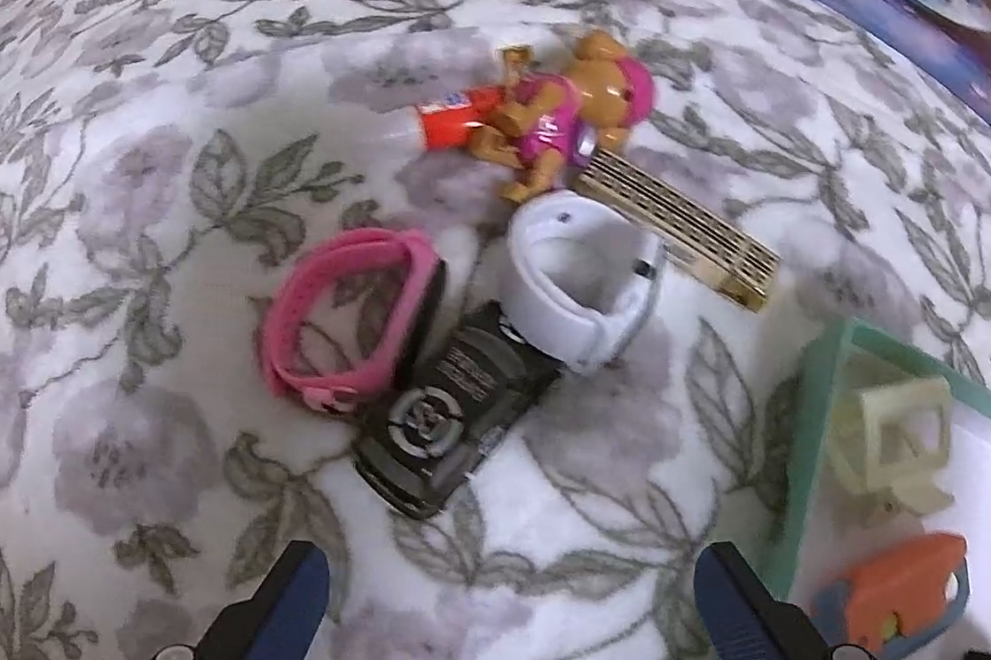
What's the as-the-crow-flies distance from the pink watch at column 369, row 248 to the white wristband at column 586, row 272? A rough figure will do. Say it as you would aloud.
Three inches
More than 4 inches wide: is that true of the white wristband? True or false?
False
